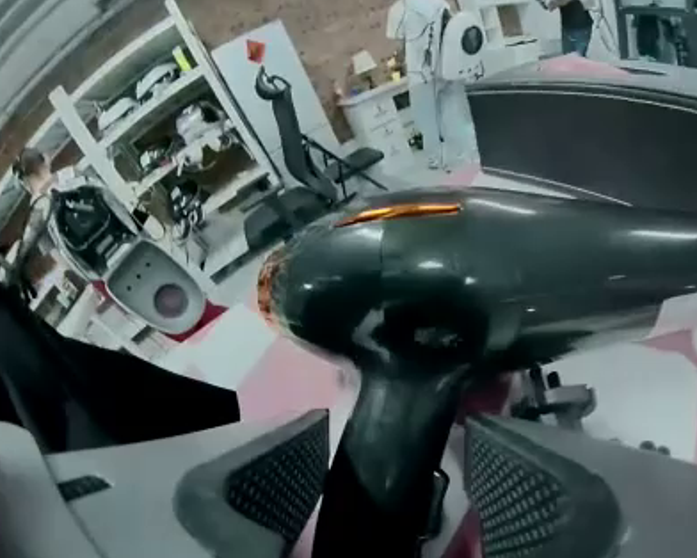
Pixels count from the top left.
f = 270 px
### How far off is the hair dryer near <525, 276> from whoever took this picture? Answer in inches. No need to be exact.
3

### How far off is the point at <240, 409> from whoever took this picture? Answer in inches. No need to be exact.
8

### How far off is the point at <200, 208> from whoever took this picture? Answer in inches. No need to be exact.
79

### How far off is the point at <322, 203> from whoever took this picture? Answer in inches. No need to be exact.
60

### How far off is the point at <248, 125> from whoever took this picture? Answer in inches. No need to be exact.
72

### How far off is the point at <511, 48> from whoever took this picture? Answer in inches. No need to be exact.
76

